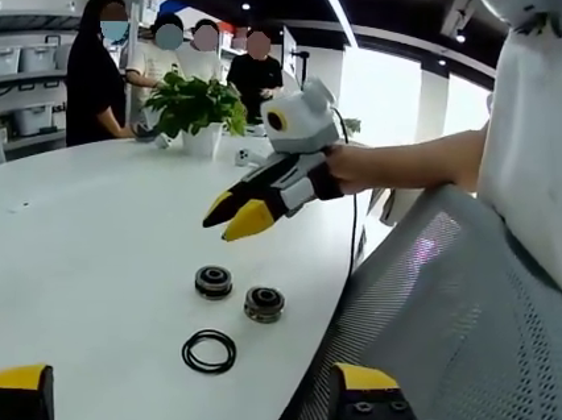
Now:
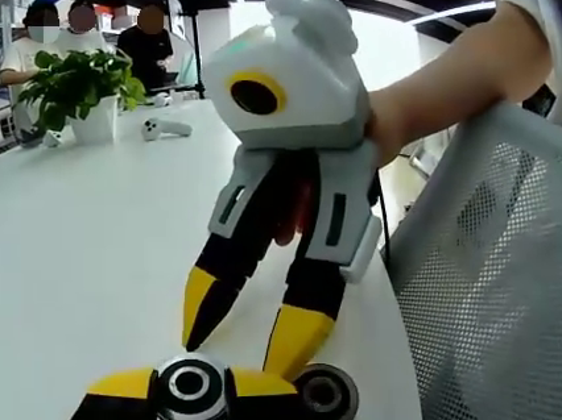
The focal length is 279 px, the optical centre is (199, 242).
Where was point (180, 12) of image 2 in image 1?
[293, 52]
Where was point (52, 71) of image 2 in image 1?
[176, 90]
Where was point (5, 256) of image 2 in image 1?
[127, 210]
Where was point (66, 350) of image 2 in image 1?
[159, 257]
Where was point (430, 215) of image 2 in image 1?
[386, 252]
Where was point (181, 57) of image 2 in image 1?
[287, 94]
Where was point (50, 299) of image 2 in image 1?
[155, 236]
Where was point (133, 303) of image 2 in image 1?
[200, 248]
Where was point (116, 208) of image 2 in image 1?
[204, 204]
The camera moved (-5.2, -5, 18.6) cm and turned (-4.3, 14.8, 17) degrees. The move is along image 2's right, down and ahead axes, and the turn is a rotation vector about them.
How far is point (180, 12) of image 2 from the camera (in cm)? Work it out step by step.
In image 1: (293, 52)
Lens distortion: too large to triangulate
Depth by eye ≈ 153.9 cm
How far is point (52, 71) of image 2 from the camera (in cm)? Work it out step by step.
In image 1: (176, 90)
Lens distortion: too large to triangulate
Depth by eye ≈ 57.1 cm
